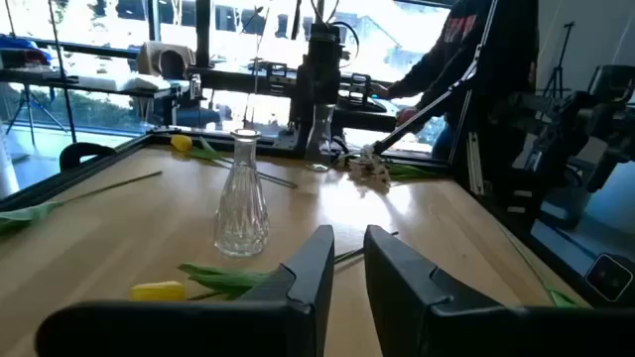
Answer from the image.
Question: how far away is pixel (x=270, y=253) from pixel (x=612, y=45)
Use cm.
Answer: around 393 centimetres

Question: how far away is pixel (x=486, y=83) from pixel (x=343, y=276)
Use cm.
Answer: around 58 centimetres

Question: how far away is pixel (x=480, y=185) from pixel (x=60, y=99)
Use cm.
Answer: around 374 centimetres

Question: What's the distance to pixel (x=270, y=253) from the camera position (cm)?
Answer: around 40 centimetres

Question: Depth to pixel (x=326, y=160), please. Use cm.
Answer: around 73 centimetres

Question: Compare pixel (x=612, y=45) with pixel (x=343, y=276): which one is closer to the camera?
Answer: pixel (x=343, y=276)

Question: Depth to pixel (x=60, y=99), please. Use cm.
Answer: around 302 centimetres

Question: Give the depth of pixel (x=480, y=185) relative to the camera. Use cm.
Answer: around 70 centimetres

